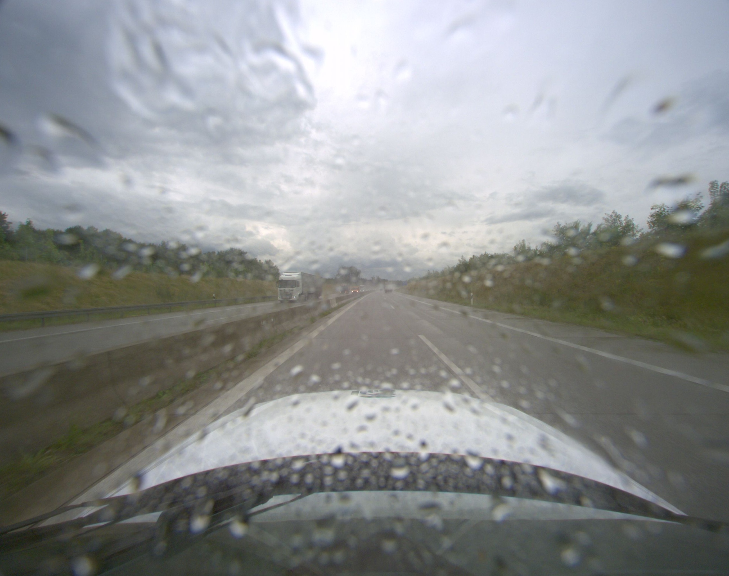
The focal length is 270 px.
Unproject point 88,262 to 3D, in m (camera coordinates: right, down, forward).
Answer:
(-26.97, -2.24, 26.15)

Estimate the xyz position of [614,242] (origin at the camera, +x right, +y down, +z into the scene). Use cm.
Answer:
(2010, -360, 2240)

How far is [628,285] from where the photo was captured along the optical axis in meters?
14.0

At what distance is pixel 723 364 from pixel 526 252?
35.0 m

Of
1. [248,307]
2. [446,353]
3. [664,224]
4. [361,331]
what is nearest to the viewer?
[446,353]

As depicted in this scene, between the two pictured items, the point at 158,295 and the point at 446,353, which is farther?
the point at 158,295

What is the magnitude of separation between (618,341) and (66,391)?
35.4 feet

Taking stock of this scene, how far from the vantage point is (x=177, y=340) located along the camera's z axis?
4502mm

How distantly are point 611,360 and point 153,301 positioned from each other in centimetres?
3035

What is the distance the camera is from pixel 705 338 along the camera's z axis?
8.17 meters

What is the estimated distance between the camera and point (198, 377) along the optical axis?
180 inches

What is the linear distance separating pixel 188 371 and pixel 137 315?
17706mm

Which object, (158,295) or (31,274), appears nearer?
(31,274)

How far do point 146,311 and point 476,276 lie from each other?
135 feet

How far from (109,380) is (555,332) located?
10.7 meters

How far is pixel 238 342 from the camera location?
25.4 feet

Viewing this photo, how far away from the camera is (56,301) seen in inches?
700

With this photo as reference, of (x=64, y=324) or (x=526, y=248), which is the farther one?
(x=526, y=248)

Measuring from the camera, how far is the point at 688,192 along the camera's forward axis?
58.3 feet

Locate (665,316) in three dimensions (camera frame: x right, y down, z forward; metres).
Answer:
(10.58, 1.07, 9.76)

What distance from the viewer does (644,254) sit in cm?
1617

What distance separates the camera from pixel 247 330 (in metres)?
7.80

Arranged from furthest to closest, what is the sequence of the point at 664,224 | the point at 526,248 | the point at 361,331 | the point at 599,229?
the point at 526,248 > the point at 599,229 > the point at 664,224 > the point at 361,331
